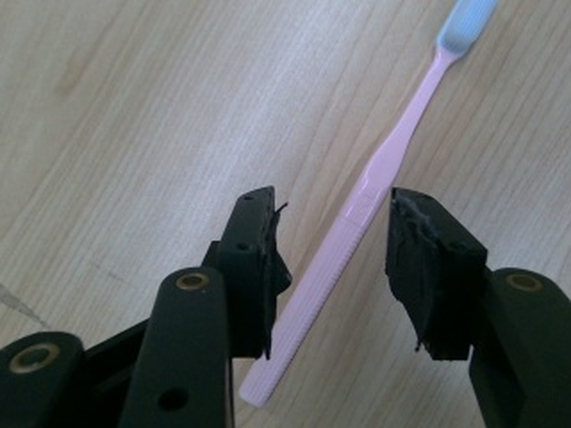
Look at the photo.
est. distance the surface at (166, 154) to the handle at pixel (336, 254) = 8 centimeters.
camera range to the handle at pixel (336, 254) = 15 centimeters.
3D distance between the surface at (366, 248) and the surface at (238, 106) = 8 centimeters.
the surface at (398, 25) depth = 15 centimeters.
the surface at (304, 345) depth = 16 centimeters.
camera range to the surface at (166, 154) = 16 centimeters.
